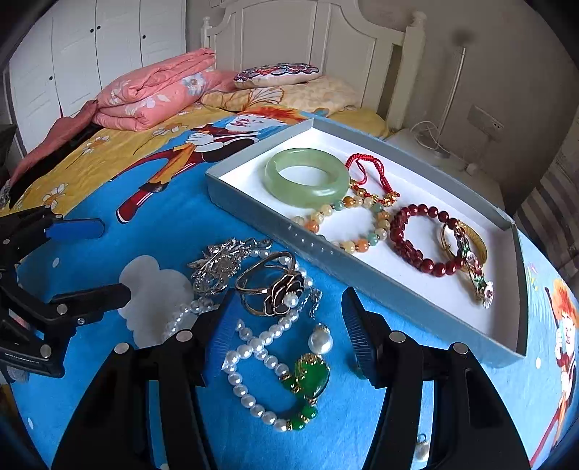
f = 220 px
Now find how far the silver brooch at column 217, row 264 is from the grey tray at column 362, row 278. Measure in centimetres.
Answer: 9.1
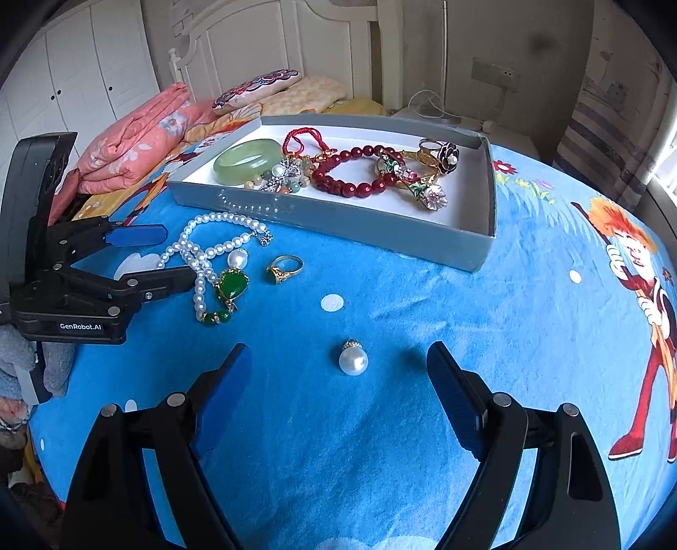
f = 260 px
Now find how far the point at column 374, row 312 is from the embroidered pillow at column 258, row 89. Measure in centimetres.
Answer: 93.9
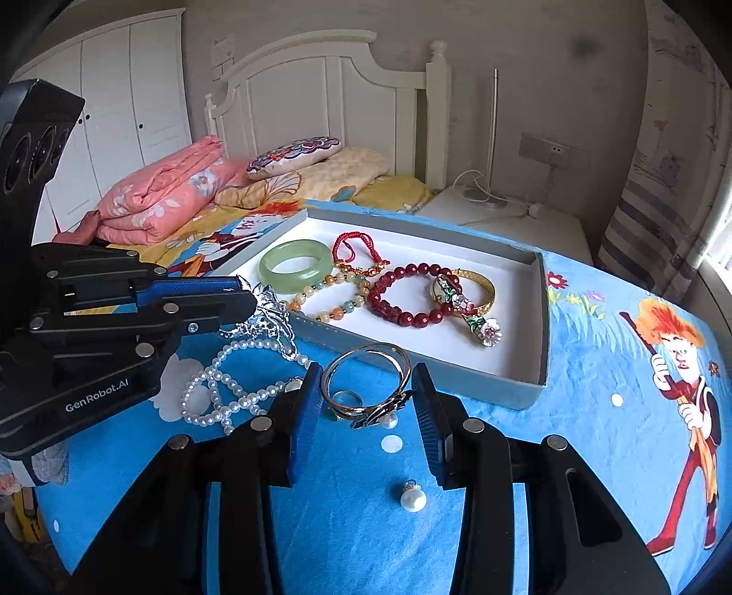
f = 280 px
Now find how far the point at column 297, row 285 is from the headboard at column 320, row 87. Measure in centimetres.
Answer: 113.5
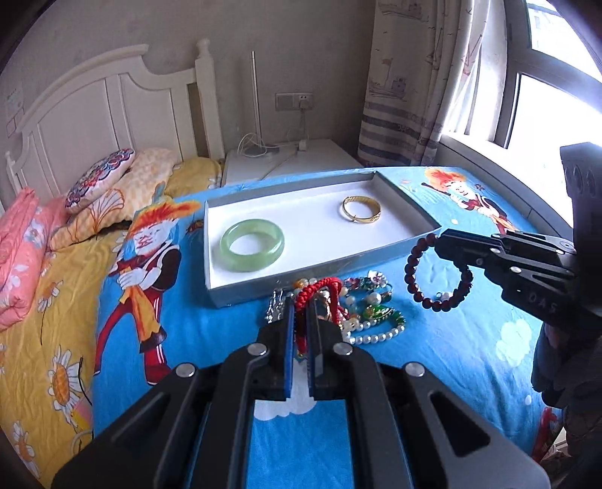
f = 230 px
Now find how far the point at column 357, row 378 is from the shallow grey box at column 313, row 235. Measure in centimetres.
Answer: 24.2
